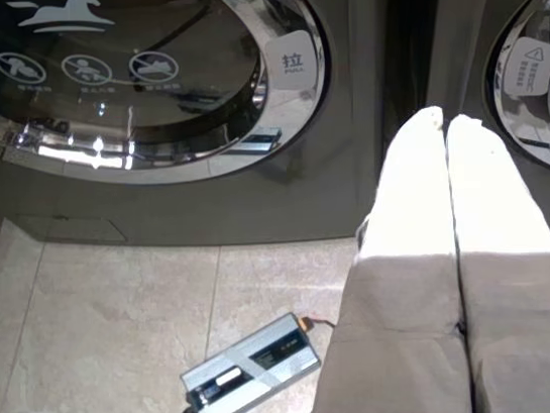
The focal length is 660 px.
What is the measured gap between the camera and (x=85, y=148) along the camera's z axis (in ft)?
2.985

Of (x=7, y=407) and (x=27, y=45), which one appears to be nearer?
(x=27, y=45)

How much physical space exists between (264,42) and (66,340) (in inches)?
29.72

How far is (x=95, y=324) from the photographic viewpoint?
1.243 meters

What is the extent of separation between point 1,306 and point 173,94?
2.171 ft

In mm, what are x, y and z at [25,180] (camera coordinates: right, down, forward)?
(-354, -40, 1032)

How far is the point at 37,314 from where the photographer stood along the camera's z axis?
1265 mm

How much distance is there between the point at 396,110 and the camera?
0.875m

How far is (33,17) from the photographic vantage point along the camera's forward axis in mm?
711

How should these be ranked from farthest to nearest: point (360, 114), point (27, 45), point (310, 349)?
point (310, 349) → point (360, 114) → point (27, 45)

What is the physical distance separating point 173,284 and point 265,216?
24.3cm

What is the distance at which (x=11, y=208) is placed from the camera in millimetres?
1150

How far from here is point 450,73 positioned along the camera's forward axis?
741 millimetres

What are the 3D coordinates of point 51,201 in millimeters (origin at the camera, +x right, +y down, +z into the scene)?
(-339, -10, 1102)

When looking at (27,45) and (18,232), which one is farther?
(18,232)

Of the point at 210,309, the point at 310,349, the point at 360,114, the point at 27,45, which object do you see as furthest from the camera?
the point at 210,309

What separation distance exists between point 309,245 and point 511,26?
672mm

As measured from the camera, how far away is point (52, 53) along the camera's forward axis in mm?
757

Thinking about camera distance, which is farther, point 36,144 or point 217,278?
point 217,278

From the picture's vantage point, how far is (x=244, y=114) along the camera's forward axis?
33.16 inches

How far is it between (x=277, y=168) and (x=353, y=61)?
0.860ft

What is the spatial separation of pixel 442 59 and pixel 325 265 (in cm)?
57.2

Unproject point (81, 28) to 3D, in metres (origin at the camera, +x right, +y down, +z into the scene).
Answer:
(-0.196, -0.184, 0.719)
